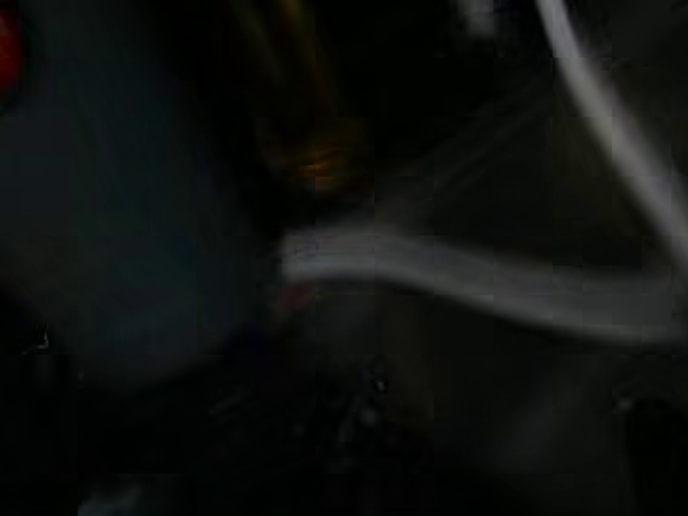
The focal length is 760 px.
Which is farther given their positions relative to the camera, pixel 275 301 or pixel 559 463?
pixel 559 463

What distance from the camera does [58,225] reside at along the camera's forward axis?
285 millimetres

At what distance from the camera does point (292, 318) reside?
0.36 meters

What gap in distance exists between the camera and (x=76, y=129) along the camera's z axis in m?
0.27

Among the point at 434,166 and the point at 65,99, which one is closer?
the point at 65,99

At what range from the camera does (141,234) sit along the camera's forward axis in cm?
29.8

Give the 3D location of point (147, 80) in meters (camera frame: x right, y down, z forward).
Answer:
(-0.069, -0.062, 0.288)

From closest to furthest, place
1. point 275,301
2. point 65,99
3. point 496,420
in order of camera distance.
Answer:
point 65,99, point 275,301, point 496,420

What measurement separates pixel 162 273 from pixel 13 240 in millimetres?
52

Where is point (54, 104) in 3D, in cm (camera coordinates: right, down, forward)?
(-9.3, -4.9, 26.5)

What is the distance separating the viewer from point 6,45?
25.1 centimetres

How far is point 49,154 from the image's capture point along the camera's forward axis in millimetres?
271

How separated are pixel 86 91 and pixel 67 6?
0.086 ft

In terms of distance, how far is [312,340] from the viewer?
363mm

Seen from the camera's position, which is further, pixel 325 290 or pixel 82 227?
pixel 325 290

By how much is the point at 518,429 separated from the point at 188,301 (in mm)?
244

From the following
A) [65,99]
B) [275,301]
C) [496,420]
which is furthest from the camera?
[496,420]

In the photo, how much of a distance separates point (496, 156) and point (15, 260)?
24.6 cm

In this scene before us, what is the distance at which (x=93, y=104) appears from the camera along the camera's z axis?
27.2 centimetres

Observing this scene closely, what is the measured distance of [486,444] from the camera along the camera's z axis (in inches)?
17.89

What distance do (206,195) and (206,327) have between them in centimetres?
5.5

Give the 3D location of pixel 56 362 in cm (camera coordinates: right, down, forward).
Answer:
(-12.8, 4.8, 35.7)
